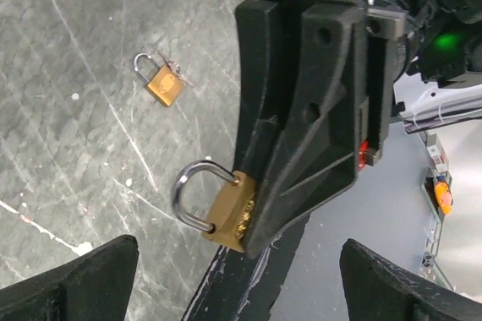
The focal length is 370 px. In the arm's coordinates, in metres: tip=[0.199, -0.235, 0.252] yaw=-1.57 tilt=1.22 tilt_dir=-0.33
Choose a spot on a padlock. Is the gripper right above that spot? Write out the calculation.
Padlock: at (165, 84)
Where the gripper would land: (65, 259)
Offset right in the picture ≈ 0.077 m
Offset up in the picture ≈ 0.192 m
Picture right, in the arm's axes = (cos(yaw), sin(yaw)) = (cos(-1.57), sin(-1.57)) = (0.001, -1.000)
Picture up, in the arm's axes = (-sin(yaw), cos(yaw)) = (1.000, 0.001)
Move = offset right × picture right + offset up × picture up = 0.077 × (0.001, -1.000) + 0.192 × (1.000, 0.001) = (0.192, -0.077) m
New position = tip + move = (0.199, -0.235) + (0.192, -0.077) = (0.391, -0.312) m
Distance to move = √(0.192² + (-0.077)²) = 0.207 m
Lined up (within 0.02 m)? 0.207 ≥ 0.02, so no
